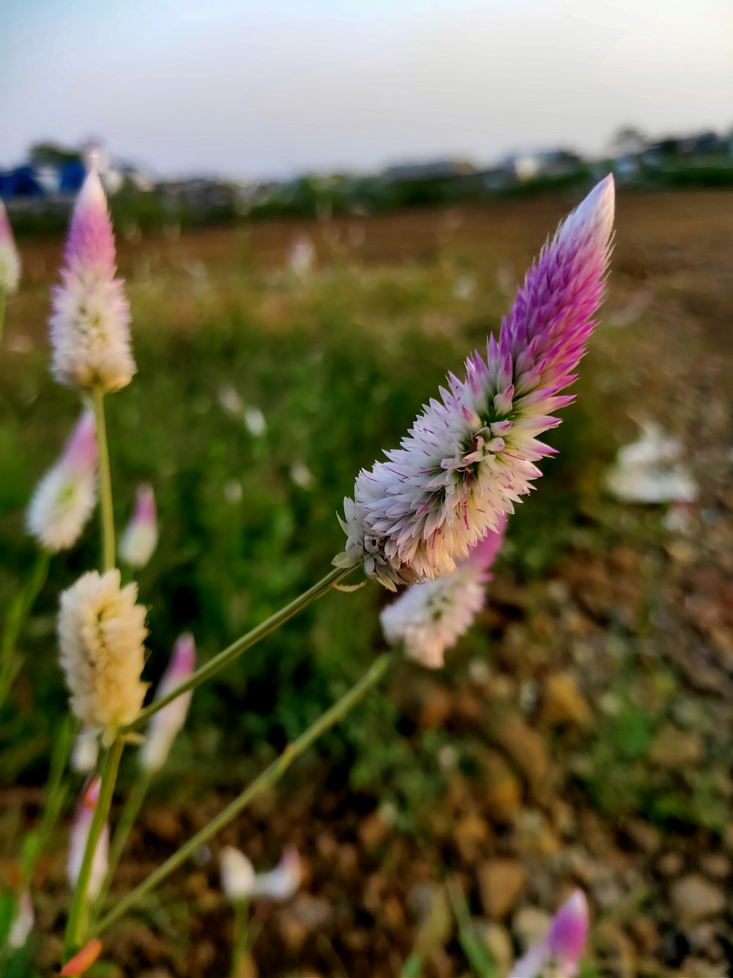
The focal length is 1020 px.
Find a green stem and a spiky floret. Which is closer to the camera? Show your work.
Green stem: at (251, 792), depth ~ 26.9 cm
Spiky floret: at (484, 417), depth ~ 18.8 cm
Compare the depths: 18.8 < 26.9
Answer: spiky floret
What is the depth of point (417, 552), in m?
0.188
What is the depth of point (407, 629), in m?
0.275
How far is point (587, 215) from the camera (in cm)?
17.9
